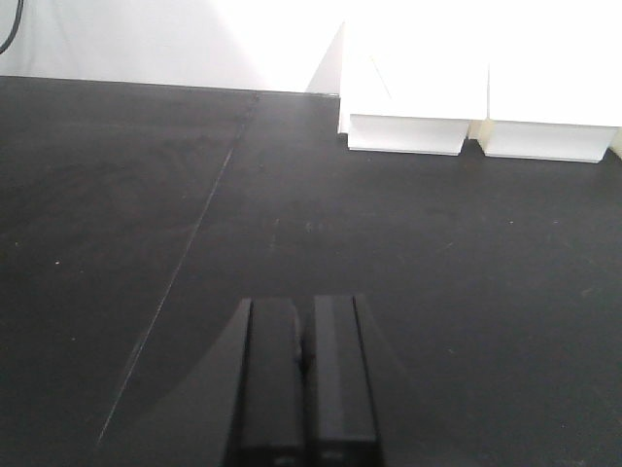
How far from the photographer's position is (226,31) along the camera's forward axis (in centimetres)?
70.8

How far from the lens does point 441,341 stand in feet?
1.033

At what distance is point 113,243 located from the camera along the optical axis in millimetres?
393

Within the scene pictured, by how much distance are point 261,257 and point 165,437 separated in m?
0.319

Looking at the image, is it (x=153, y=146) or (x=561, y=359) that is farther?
(x=153, y=146)

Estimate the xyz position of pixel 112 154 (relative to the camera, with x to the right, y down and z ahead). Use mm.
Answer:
(-209, -62, 533)

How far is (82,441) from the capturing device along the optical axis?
247 mm

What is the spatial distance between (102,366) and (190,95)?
49.3 cm

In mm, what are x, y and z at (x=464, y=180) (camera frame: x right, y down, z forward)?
(171, -31, 505)

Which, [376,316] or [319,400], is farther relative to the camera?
[376,316]

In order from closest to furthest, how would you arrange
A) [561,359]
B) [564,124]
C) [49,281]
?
1. [561,359]
2. [49,281]
3. [564,124]

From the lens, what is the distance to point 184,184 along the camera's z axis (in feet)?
1.581

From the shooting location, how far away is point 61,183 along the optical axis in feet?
1.557

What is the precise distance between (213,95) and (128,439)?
2.231ft

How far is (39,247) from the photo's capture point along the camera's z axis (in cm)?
38.4

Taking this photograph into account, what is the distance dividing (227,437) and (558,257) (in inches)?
15.72

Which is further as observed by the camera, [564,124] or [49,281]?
[564,124]

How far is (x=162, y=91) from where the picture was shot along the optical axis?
714 millimetres

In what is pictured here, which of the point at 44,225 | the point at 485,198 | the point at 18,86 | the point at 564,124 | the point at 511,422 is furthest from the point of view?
the point at 18,86

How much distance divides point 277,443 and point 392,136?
503 millimetres

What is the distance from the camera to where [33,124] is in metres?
0.595

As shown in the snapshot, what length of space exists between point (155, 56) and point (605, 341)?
673 mm

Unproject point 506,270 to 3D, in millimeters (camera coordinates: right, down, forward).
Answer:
(162, 48, 380)
